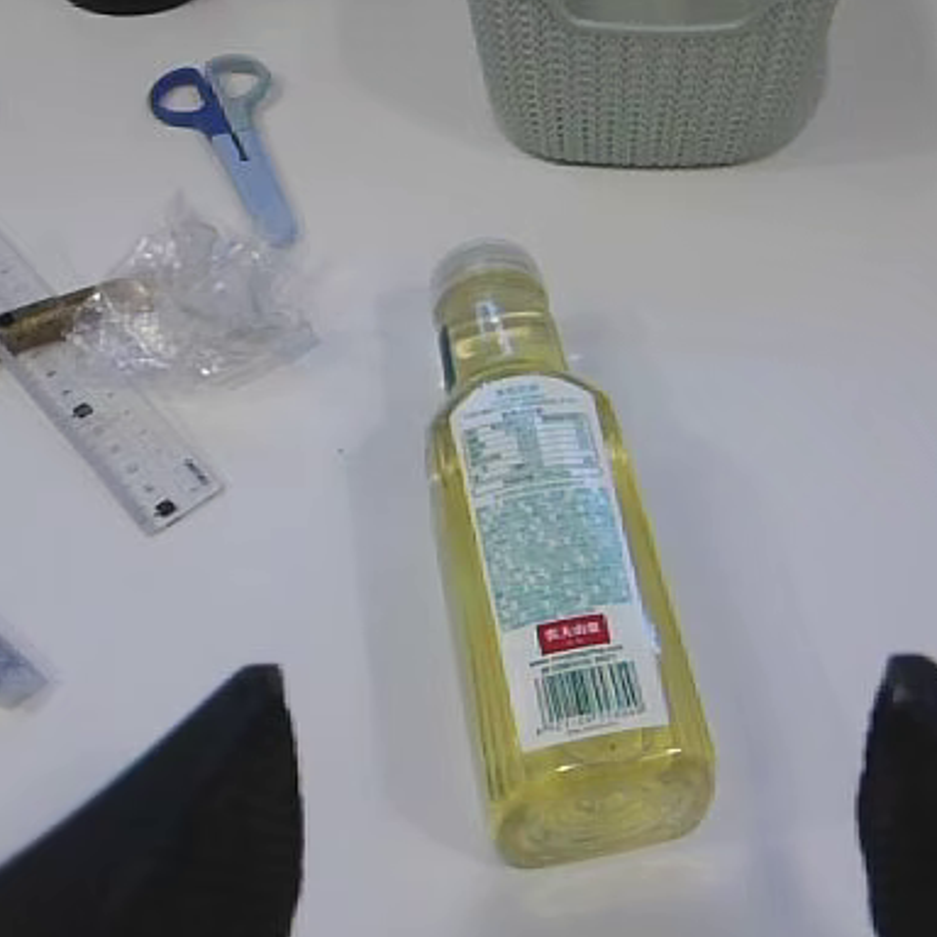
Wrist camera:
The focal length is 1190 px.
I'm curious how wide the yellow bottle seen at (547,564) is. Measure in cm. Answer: 6 centimeters
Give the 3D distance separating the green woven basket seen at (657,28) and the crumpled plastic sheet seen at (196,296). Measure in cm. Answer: 20 centimeters
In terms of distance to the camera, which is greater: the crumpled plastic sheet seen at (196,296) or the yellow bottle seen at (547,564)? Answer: The crumpled plastic sheet
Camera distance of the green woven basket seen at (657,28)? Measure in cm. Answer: 44 centimeters
